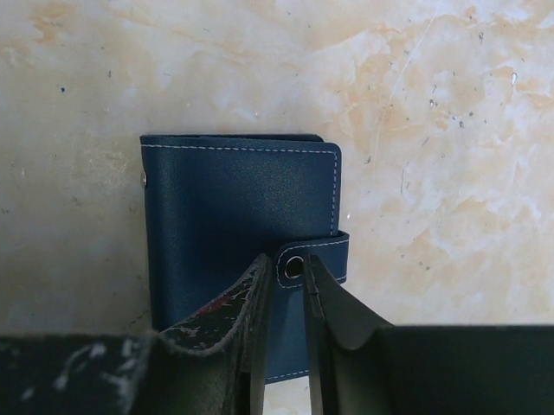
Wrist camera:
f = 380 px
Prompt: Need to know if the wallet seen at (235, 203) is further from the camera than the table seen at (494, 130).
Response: No.

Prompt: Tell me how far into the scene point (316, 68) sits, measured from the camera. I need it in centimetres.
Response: 15.8 centimeters.

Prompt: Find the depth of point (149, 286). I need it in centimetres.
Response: 15.7 centimeters.

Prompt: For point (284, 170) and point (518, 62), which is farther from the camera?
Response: Point (518, 62).

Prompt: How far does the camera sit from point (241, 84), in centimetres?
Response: 15.2 centimeters.

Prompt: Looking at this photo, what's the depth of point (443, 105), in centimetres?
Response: 17.8 centimeters.

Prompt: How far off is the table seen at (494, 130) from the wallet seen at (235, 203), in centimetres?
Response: 14.3 centimeters.

